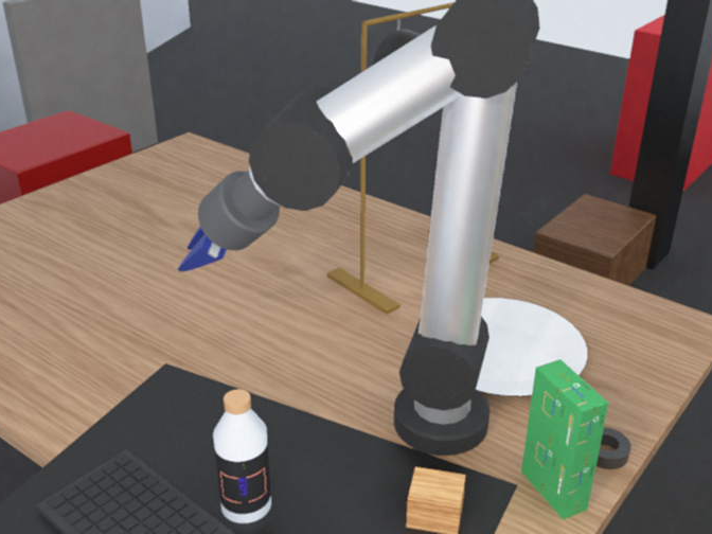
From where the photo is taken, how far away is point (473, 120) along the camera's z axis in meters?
0.917

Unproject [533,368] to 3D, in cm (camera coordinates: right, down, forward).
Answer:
(27.4, 15.6, 129.9)

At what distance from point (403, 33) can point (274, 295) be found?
49.7 cm

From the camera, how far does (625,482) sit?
3.596ft

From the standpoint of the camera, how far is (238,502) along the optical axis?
3.364 ft

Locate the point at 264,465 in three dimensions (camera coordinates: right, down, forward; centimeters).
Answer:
(-10.9, 23.7, 101.7)

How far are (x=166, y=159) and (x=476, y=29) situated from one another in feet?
4.127

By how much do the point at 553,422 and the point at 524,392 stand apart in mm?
209

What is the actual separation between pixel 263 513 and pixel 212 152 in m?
1.148

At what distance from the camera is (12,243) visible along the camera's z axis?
5.378 ft

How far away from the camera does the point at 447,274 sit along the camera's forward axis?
1.025 m

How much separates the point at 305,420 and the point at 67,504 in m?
0.328

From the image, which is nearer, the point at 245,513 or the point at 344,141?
the point at 344,141

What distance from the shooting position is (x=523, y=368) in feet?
4.262

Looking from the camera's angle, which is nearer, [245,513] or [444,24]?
[444,24]

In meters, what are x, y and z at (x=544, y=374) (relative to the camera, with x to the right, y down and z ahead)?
(0.226, 0.129, 1.011)

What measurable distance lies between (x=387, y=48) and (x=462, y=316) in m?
0.458

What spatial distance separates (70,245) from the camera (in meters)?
1.633

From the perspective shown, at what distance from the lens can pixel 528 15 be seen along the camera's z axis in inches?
34.52

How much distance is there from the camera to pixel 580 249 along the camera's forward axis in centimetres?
270.2
